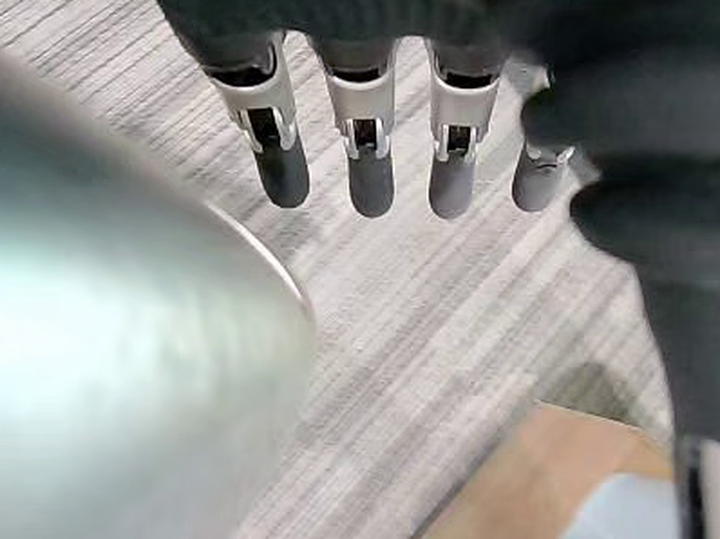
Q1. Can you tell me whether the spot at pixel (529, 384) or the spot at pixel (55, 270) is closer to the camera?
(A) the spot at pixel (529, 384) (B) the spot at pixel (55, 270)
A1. B

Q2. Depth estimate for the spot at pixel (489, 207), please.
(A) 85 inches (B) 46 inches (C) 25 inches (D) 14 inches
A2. C

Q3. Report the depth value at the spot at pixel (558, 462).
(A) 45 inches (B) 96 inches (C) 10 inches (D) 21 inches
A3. D

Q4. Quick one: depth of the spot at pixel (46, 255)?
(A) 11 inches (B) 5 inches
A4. B

